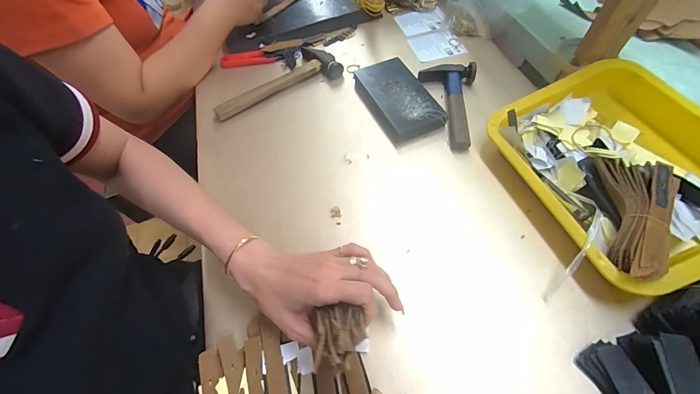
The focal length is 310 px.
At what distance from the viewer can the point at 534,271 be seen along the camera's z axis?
0.334 m

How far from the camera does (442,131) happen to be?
44.6cm

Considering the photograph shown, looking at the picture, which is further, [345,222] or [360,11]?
[360,11]

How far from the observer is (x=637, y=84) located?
0.359 metres

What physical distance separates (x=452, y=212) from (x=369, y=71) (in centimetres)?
26.5

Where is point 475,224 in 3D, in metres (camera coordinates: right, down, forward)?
(0.151, 0.033, 0.371)

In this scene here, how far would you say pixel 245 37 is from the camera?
0.561m

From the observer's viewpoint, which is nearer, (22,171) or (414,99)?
(22,171)

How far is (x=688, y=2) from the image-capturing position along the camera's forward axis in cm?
43.1

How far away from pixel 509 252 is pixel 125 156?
428mm

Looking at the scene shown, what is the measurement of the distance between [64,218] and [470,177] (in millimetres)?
392

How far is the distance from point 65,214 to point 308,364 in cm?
23.2

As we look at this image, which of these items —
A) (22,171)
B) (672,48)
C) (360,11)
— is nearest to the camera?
(22,171)

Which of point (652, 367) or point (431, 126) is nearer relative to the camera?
point (652, 367)

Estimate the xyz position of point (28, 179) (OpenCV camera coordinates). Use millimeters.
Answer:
(-187, -10, 181)

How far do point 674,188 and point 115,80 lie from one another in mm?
699

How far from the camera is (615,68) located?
37.0 centimetres

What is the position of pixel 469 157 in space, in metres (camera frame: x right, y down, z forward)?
(0.161, -0.053, 0.418)

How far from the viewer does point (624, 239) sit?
295 millimetres

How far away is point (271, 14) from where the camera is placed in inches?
23.38

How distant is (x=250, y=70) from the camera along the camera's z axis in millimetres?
557

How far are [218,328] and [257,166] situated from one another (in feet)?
0.707

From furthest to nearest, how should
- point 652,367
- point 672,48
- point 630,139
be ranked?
point 672,48 → point 630,139 → point 652,367
